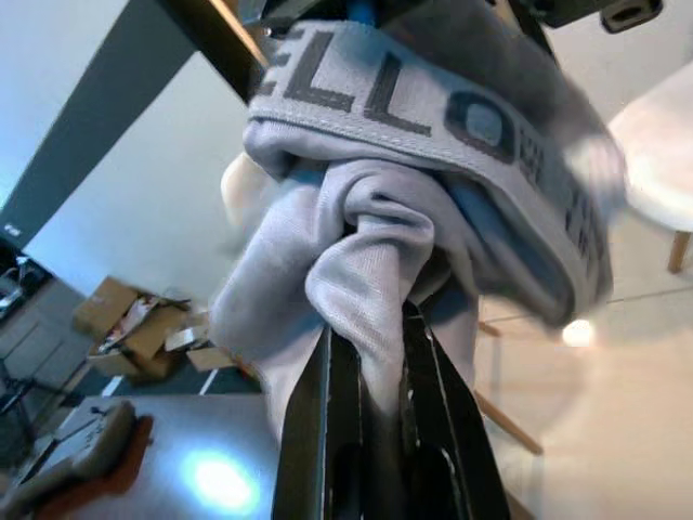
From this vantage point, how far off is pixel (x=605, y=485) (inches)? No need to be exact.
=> 31 in
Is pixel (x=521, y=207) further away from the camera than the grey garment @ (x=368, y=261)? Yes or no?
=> yes
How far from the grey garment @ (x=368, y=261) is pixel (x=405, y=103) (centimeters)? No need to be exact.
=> 4 cm
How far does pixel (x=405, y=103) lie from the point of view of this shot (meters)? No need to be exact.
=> 0.10 m
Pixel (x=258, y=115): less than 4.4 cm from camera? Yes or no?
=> no
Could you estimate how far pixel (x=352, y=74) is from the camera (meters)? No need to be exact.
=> 0.10 m
